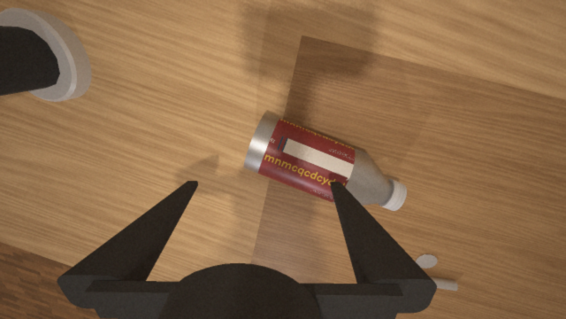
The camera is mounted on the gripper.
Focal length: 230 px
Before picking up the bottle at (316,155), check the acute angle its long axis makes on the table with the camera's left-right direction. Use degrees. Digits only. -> 20
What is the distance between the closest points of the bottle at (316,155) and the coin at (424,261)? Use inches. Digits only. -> 4.6
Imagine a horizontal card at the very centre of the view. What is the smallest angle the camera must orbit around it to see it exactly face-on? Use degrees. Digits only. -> 28
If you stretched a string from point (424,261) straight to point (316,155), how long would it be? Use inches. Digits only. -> 9.3
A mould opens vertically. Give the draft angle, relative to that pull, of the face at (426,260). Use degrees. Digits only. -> 89
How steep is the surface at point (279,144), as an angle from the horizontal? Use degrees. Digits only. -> 34
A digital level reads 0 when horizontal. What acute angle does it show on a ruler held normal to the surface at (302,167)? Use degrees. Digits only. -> 78
